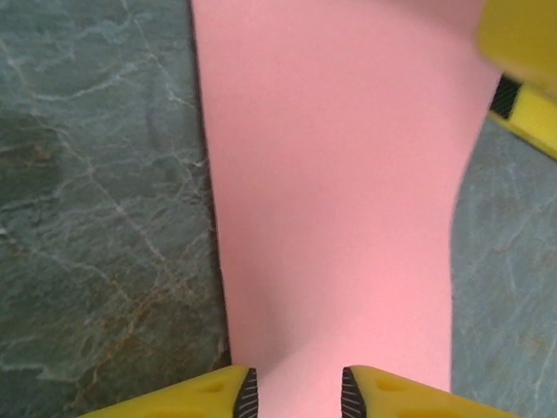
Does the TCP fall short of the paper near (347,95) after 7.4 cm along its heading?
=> No
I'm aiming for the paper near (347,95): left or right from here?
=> Aligning the TCP with the paper near (347,95) requires a shift to the right.
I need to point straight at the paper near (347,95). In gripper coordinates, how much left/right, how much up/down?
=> The alignment correction needed for the paper near (347,95) in the gripper's own frame is 1.3 cm right and 5.8 cm up.
